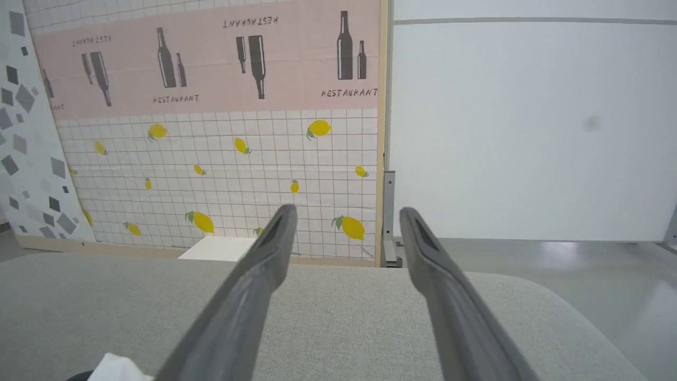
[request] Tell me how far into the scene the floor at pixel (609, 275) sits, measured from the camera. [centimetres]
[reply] 97.9 centimeters
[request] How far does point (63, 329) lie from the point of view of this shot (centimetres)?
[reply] 30.8 centimeters
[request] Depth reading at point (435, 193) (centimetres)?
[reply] 106.9 centimeters
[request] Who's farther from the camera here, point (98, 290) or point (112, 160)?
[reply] Point (112, 160)
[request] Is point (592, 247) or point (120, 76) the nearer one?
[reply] Point (120, 76)
